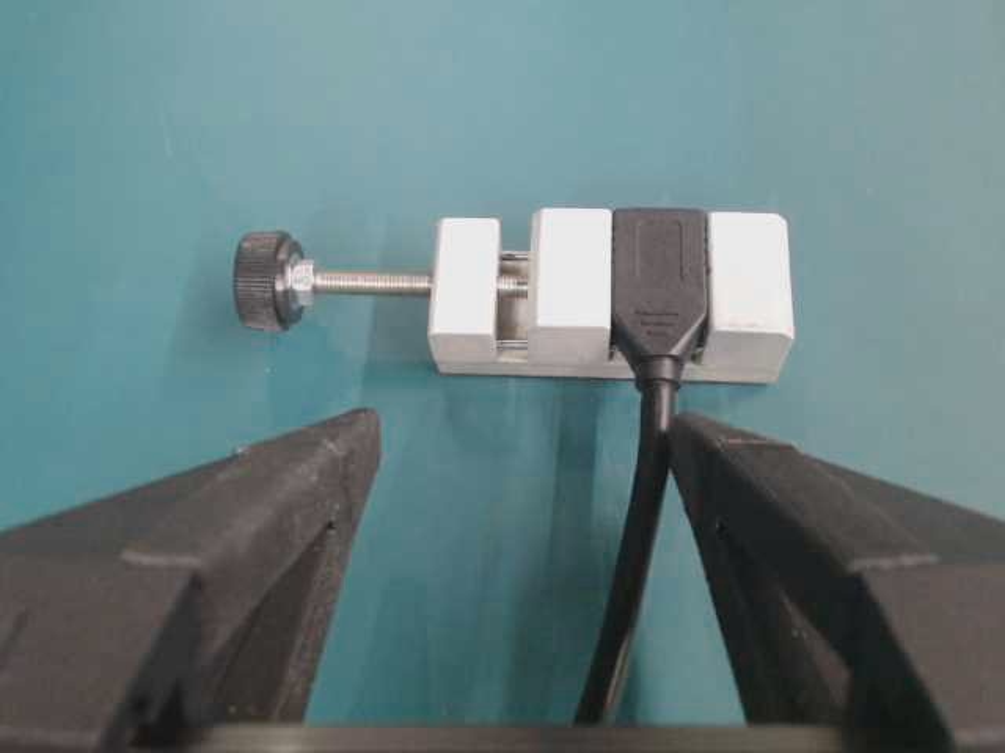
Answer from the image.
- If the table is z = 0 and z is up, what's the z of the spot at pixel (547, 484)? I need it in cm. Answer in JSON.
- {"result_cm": 0.0}
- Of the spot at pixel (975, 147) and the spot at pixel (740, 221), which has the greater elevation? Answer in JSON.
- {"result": "spot at pixel (740, 221)"}
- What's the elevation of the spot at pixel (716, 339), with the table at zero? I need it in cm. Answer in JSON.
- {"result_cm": 2.1}
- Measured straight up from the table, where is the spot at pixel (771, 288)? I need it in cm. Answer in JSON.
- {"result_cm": 2.4}
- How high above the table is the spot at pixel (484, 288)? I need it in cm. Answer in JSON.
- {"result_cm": 1.8}
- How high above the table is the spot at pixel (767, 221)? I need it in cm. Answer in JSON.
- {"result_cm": 2.4}
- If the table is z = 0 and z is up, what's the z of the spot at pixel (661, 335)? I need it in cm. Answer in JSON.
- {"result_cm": 2.4}
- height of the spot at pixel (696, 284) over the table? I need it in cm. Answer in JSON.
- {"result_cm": 2.4}
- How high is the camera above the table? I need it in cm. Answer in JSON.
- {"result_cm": 16.6}
